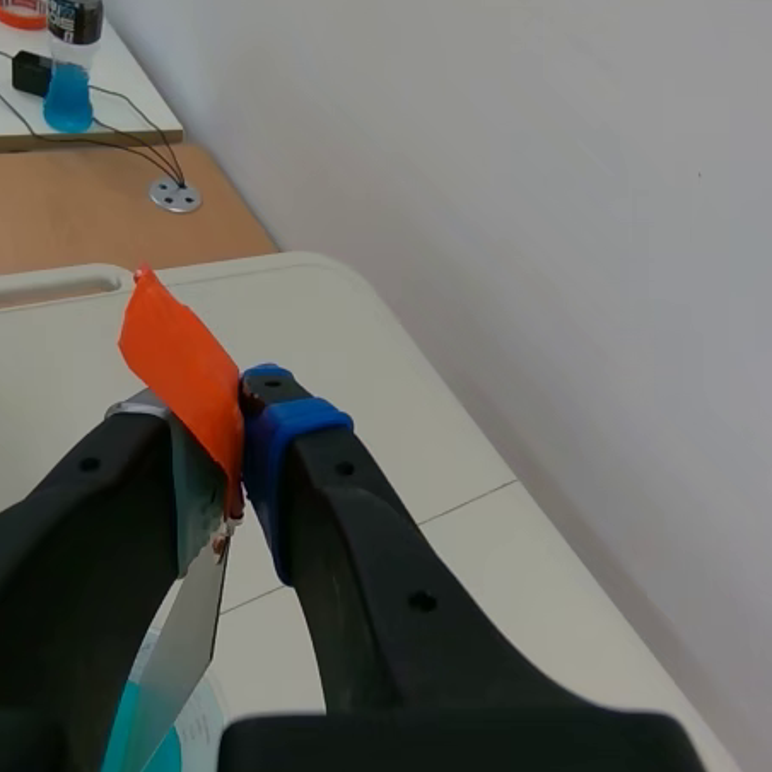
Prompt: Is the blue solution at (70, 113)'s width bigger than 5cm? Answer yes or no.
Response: Yes

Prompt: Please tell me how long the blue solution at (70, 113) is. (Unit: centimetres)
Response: Around 9.0cm

